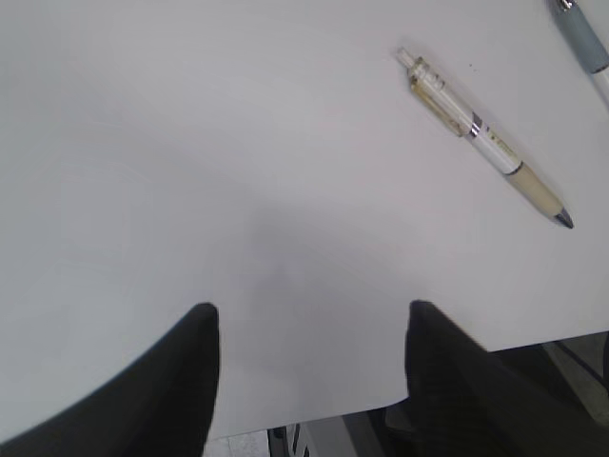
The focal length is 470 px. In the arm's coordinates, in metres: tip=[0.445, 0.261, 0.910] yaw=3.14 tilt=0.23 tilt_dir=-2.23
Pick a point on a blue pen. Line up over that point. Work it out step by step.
Blue pen: pixel (593, 56)
Going straight down, the gripper lands at: (273, 219)
Error right in the image ~ 0.181 m
Error up in the image ~ 0.092 m
Image right, in the arm's axes = (cos(yaw), sin(yaw)) = (cos(3.14), sin(3.14)) = (-1.000, 0.002)
Image up, in the arm's axes = (-sin(yaw), cos(yaw)) = (-0.002, -1.000)
Move = error right * image right + error up * image up = 0.181 * (-1.000, 0.002) + 0.092 * (-0.002, -1.000) = (-0.181, -0.092) m
Target = tip + move = (0.445, 0.261) + (-0.181, -0.092) = (0.264, 0.169) m
Distance to move = sqrt((-0.181)**2 + (-0.092)**2) = 0.203 m
Already lined up (within 0.02 m)? 0.203 >= 0.02, so no
